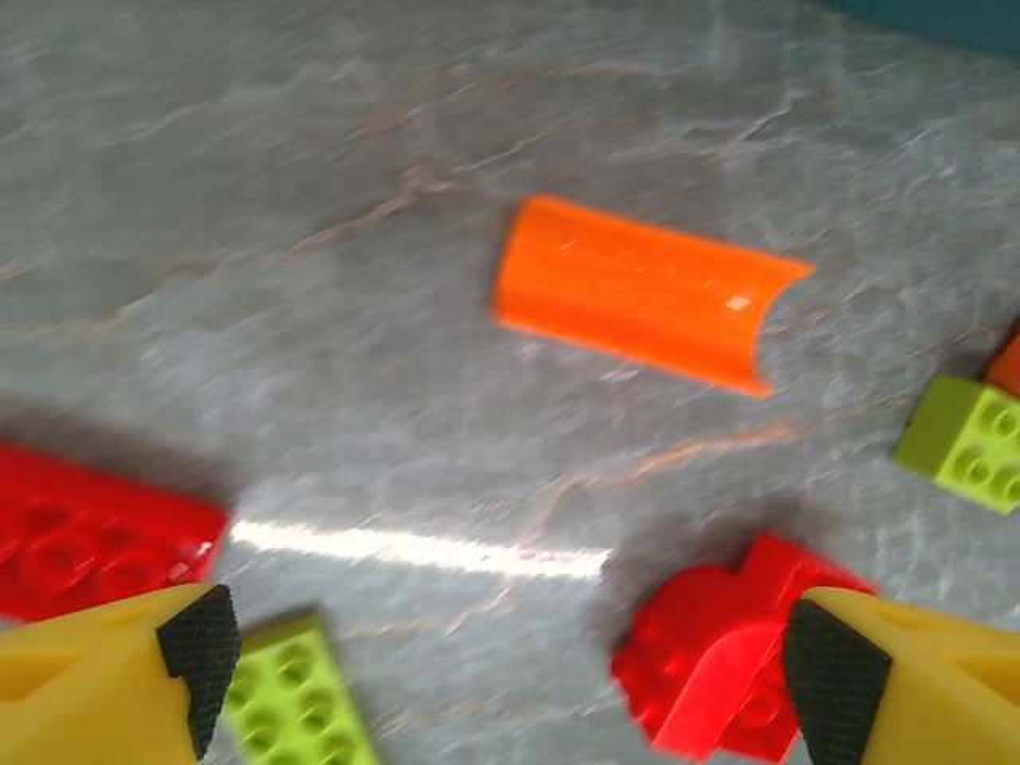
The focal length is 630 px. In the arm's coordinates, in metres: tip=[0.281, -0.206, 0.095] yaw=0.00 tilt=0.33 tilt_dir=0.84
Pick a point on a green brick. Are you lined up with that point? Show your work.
Green brick: pixel (961, 439)
Going straight down, the gripper lands at: (445, 447)
Offset right in the image ≈ 0.150 m
Offset up in the image ≈ -0.003 m
Image right, in the arm's axes = (cos(yaw), sin(yaw)) = (cos(0.00), sin(0.00)) = (1.000, 0.000)
Image up, in the arm's axes = (-sin(yaw), cos(yaw)) = (0.000, 1.000)
Move = offset right · image right + offset up · image up = 0.150 · (1.000, 0.000) + (-0.003) · (0.000, 1.000) = (0.150, -0.003) m
New position = tip + move = (0.281, -0.206) + (0.150, -0.003) = (0.431, -0.209) m
Length of the move = √(0.150² + (-0.003)²) = 0.150 m
Lined up (within 0.02 m)? 0.150 ≥ 0.02, so no
